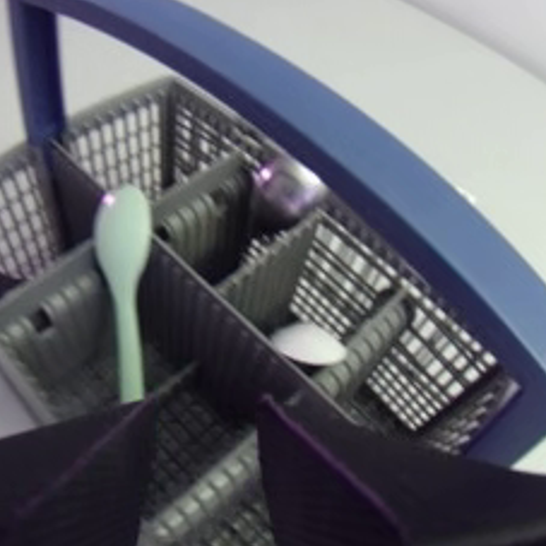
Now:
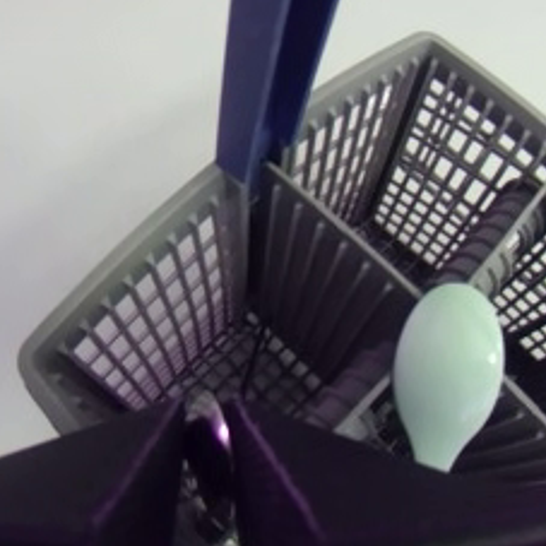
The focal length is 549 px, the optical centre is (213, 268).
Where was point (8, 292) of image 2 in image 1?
out of view
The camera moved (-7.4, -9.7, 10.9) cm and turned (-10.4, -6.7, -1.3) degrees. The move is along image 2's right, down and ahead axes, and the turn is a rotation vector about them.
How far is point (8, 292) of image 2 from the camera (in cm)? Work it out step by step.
Same point in image 1: out of view, so can't triangulate
Estimated depth ≈ 24.7 cm
